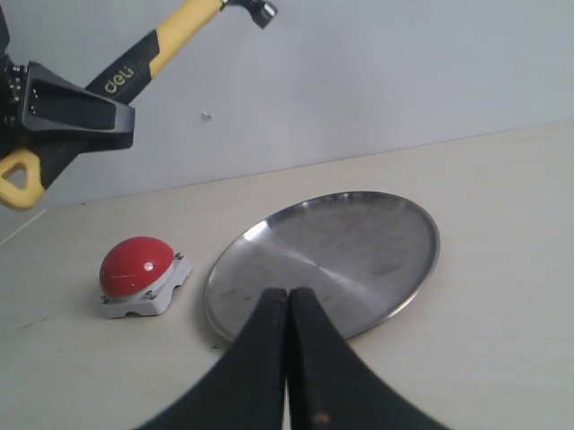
Question: does the spot at [91, 130] exceed 50 centimetres in distance from the camera
Answer: No.

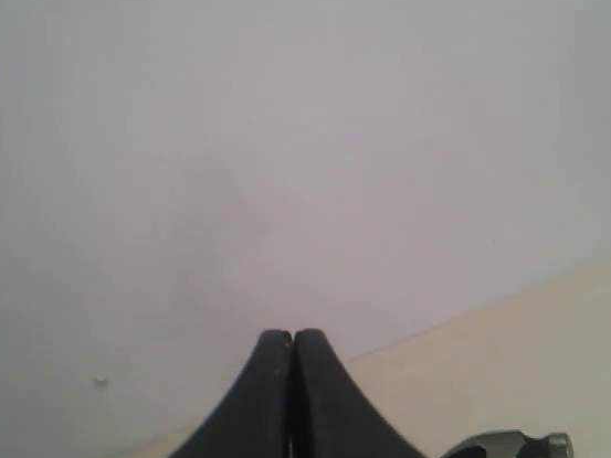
Question: does the spot at [230, 334] exceed 50 centimetres in distance from the camera
Answer: Yes.

